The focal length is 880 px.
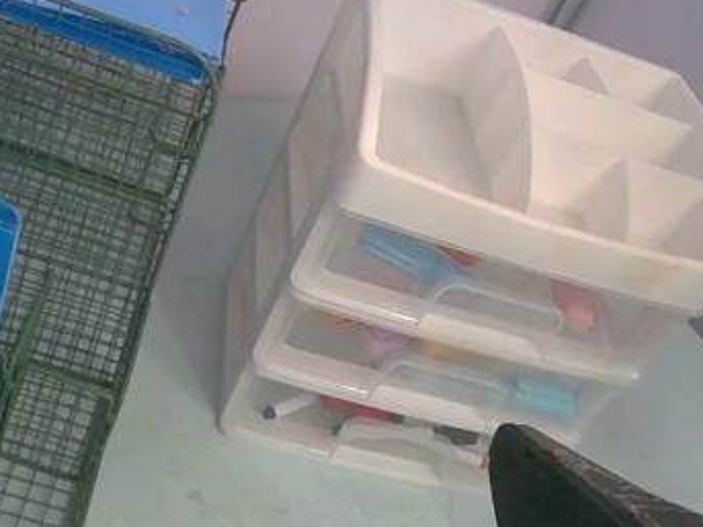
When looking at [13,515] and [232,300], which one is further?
[232,300]

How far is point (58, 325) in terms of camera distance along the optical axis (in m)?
0.584

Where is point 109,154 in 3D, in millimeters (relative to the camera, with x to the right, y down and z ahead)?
(-208, -93, 745)

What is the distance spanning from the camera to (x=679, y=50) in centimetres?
99.0

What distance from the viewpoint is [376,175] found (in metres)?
0.452

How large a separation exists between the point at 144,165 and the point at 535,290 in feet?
1.245

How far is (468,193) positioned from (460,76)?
10.9cm

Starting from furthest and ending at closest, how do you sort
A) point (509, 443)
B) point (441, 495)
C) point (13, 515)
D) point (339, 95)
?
point (441, 495), point (339, 95), point (13, 515), point (509, 443)

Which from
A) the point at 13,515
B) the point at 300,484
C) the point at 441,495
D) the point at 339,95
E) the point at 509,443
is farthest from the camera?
the point at 441,495

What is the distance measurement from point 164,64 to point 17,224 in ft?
0.362

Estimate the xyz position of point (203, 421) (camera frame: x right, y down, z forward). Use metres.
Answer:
(-0.099, 0.106, 0.576)

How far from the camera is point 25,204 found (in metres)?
0.662

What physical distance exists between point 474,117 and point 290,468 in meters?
0.252

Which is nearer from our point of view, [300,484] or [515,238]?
[515,238]

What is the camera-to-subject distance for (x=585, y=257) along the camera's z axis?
1.613ft

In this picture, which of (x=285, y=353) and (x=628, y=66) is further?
(x=628, y=66)

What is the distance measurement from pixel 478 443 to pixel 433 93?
0.766 feet

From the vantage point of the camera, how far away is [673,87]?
60.8cm

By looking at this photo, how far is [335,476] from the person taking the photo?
0.587 meters

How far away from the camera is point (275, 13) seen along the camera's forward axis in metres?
0.880

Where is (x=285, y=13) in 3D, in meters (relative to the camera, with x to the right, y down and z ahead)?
(-0.068, -0.244, 0.886)

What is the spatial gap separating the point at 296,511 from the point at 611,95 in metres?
0.336

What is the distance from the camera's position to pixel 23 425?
511 millimetres
